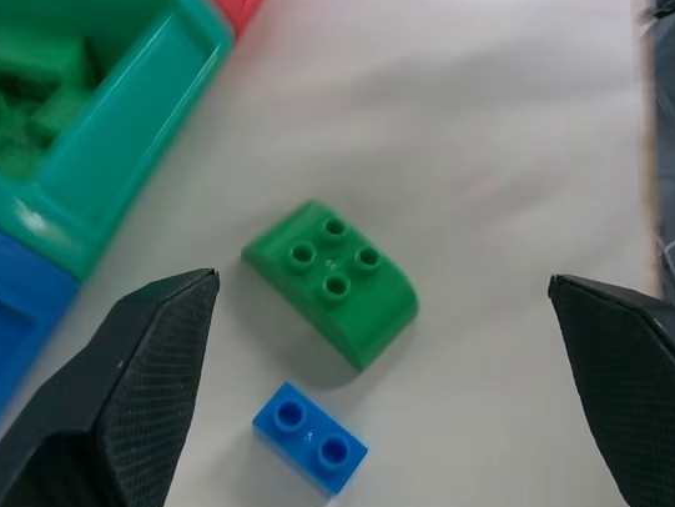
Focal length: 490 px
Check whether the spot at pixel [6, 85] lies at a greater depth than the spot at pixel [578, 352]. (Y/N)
Y

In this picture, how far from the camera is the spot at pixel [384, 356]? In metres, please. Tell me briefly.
The range from the camera to the spot at pixel [384, 356] is 0.181 m.

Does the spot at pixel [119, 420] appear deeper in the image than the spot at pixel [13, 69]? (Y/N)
N

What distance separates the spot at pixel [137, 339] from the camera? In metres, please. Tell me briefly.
From the viewpoint of this photo, the spot at pixel [137, 339] is 0.069 m away.

